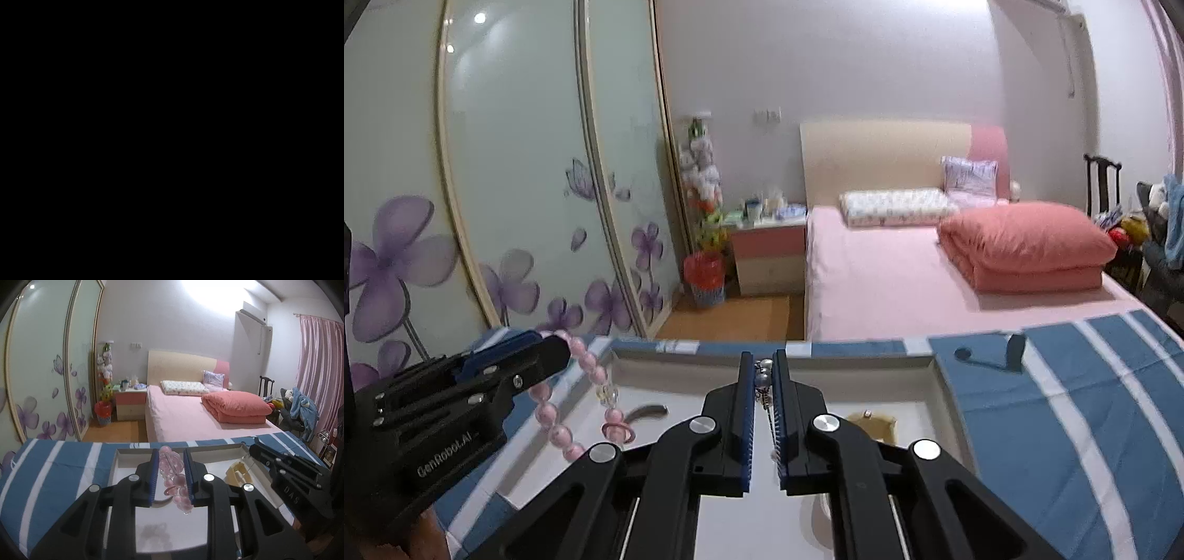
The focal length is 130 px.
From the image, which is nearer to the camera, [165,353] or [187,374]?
[165,353]

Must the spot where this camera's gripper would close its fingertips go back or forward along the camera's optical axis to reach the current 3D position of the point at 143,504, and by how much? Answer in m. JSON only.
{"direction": "back", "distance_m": 0.069}

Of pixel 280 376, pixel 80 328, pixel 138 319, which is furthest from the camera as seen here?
pixel 280 376

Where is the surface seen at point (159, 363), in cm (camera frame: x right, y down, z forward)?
(-18.2, -88.0, 190.7)

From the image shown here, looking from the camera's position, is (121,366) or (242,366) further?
(242,366)

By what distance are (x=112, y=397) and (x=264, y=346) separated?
3.364 meters

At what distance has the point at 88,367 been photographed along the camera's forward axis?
153.1cm

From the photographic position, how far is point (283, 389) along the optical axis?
1.592 meters

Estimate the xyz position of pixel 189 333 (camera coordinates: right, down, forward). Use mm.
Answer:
(294, -1428, 1821)

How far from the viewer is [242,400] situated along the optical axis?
117.4 centimetres

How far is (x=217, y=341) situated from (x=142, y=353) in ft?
4.331

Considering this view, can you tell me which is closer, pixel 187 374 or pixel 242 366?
pixel 187 374

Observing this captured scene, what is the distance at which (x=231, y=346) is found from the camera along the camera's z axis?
2.047 metres

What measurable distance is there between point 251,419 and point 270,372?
6.680 ft

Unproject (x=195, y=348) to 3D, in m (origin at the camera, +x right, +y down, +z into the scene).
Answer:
(0.398, -1.201, 1.963)

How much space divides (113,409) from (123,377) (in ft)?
1.720

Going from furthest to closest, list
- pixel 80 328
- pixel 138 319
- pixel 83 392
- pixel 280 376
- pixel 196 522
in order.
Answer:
pixel 280 376, pixel 138 319, pixel 83 392, pixel 80 328, pixel 196 522

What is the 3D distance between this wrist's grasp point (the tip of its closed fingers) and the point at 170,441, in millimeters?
759

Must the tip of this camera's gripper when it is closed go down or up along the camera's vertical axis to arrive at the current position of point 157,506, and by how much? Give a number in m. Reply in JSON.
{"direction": "down", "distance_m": 0.110}

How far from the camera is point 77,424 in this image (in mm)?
1244

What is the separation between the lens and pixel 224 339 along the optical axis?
6.458ft

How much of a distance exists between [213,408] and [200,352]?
123.5 centimetres

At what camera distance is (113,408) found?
191.0 centimetres

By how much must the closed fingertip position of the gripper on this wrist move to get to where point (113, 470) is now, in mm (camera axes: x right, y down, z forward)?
(-110, 59, 89)

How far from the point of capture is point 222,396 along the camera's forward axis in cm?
122.0

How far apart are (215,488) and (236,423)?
4.255ft

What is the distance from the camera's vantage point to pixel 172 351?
191.5 centimetres
